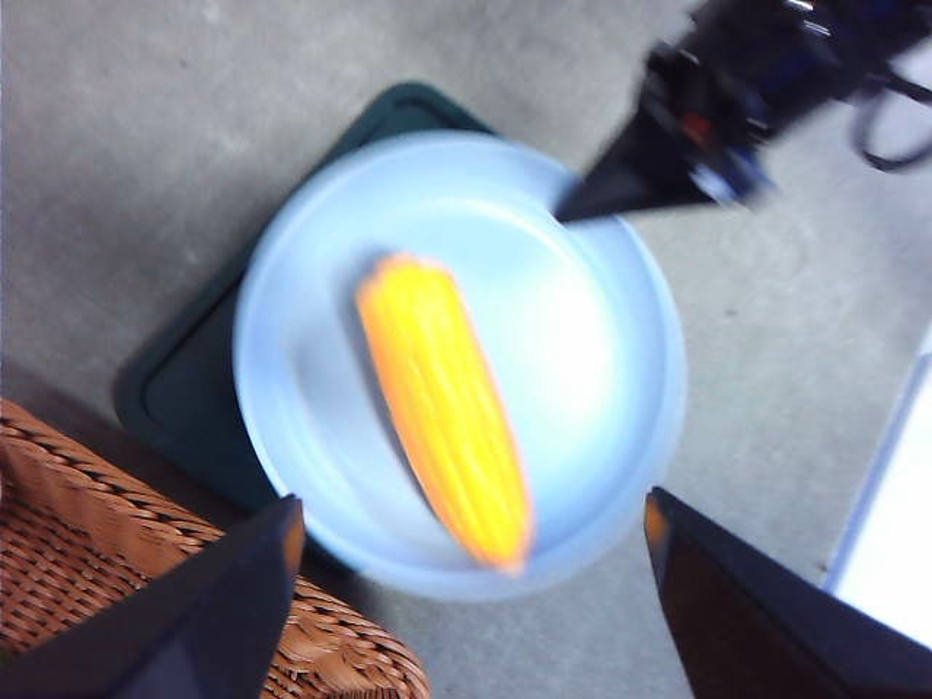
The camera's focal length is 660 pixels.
**which way does the plate located at (571, 305) need to move to get to the corn located at (431, 370)? left or right?**
left

**In the camera image, which side of the hand is the basket located at (89, 532) on: right or left?**
left

**Looking at this image, if the gripper moves 9.1 centimetres forward, will the fingertips stop short of the corn located at (431, 370)?**
Yes

**Down or up in the picture: which way must the plate located at (571, 305) go to end up at the basket located at (89, 532)?**
down

**To get to the corn located at (431, 370), what vertical direction in the photo does the basket located at (89, 532) need to move in?**
up

**i'm wondering: would 15 centimetres forward take the fingertips past the plate located at (571, 305)?**
No

